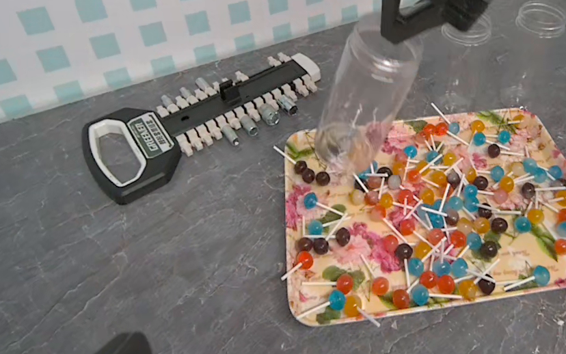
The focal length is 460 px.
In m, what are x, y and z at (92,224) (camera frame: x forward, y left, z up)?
(0.499, 0.178, -0.038)

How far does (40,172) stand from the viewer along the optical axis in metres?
0.56

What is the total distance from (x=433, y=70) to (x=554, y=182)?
0.22 metres

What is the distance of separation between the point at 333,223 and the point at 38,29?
0.43 meters

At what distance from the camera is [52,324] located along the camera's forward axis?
1.433 feet

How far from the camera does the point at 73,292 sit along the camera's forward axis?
452 mm

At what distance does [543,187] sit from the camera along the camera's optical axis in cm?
43.8

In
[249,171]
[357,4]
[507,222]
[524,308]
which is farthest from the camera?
[357,4]

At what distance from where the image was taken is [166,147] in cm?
53.5

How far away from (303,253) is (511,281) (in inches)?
7.18

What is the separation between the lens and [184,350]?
40.2 centimetres

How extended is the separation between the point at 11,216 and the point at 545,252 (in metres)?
0.52

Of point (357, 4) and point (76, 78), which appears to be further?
point (357, 4)

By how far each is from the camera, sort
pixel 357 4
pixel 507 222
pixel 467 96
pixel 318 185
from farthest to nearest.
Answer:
1. pixel 357 4
2. pixel 467 96
3. pixel 318 185
4. pixel 507 222

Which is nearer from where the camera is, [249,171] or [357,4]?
[249,171]

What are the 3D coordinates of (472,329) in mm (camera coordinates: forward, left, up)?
(371, -155, -115)

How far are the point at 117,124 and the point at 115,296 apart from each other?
20.3 cm

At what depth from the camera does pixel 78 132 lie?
59.2cm

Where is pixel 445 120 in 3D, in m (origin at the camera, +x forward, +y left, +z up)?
(0.509, -0.191, 0.061)

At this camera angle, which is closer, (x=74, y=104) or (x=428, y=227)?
(x=428, y=227)

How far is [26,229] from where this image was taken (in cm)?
50.7

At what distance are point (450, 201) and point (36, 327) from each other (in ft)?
1.22

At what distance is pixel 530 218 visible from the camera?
415 mm
